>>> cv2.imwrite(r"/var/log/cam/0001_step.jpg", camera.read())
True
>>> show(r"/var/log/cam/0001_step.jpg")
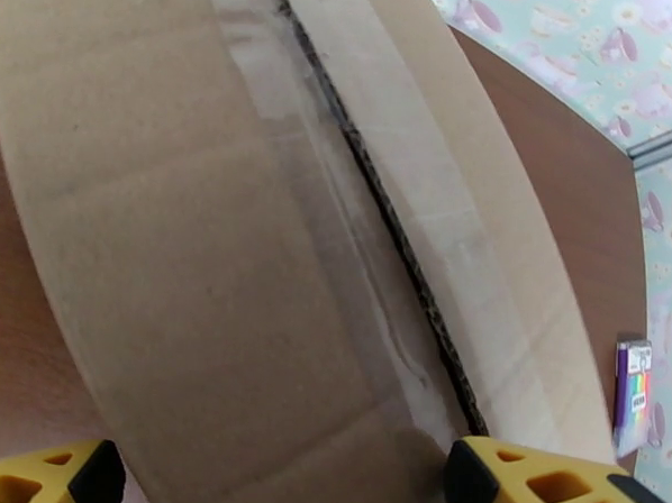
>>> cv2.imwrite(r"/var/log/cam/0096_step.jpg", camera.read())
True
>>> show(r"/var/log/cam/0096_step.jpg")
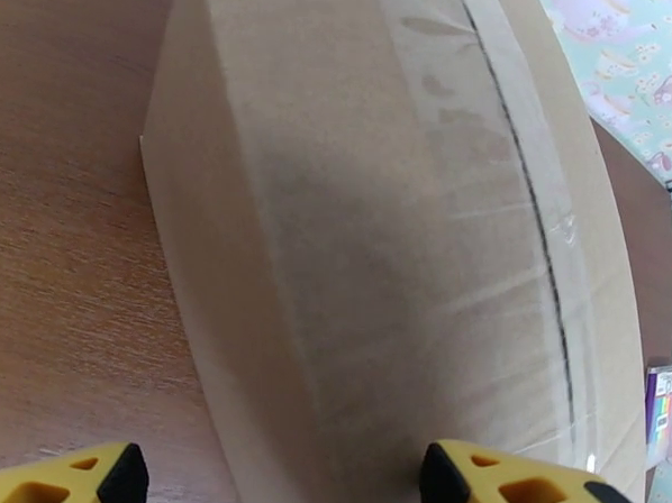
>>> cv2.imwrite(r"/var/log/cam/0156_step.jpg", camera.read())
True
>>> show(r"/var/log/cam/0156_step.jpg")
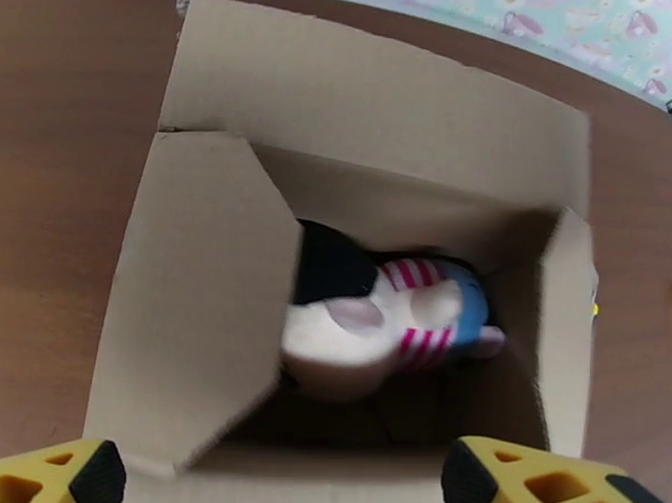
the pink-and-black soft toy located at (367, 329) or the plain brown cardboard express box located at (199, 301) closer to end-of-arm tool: The plain brown cardboard express box.
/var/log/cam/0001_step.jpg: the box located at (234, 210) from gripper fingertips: 5.3 cm.
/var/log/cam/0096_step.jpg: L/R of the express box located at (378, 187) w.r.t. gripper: Right.
